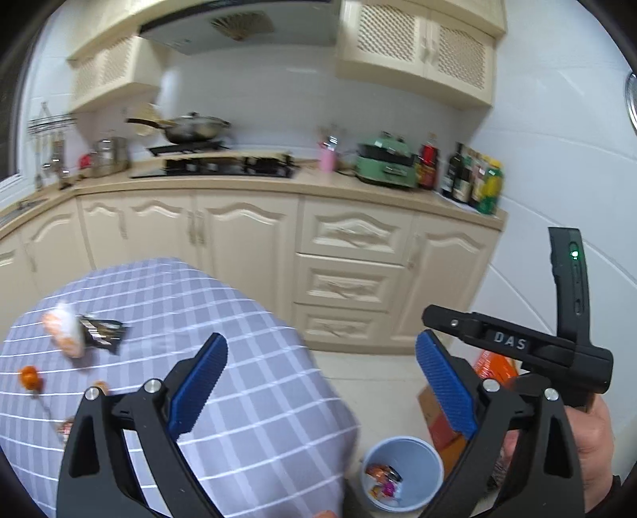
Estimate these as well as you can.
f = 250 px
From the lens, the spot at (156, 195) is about 0.793m away.
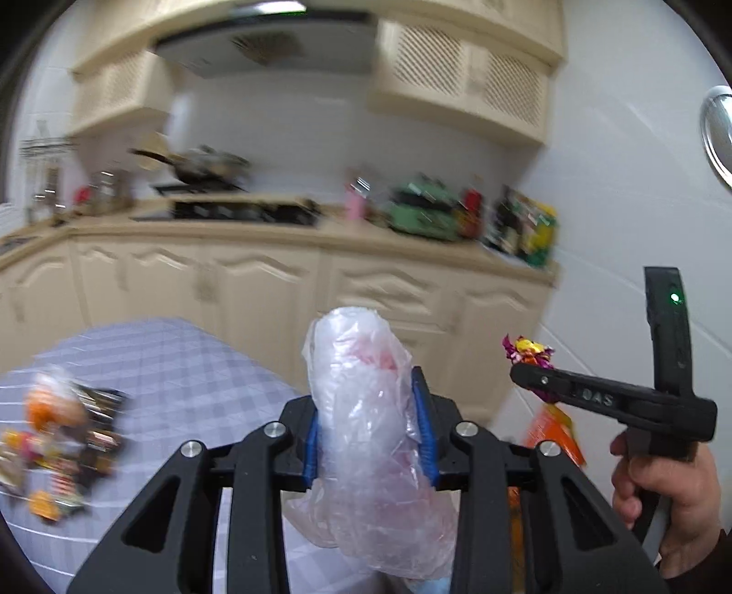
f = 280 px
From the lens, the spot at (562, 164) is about 0.800m away.
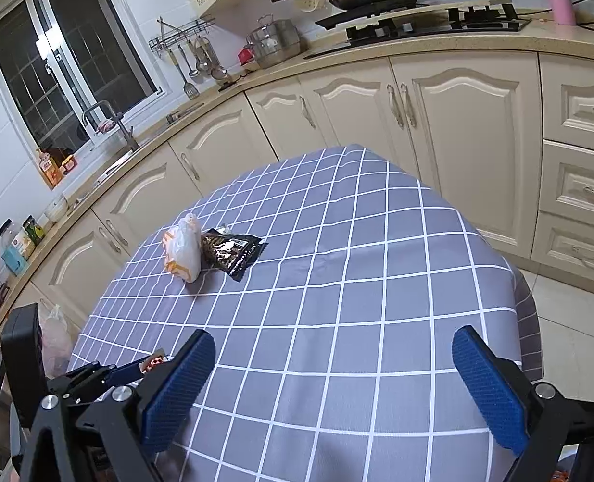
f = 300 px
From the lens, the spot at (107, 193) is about 1.038m away.
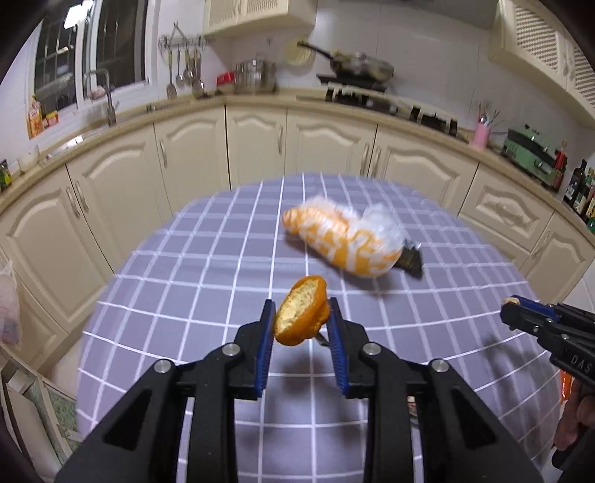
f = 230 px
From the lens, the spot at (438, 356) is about 0.156m away.
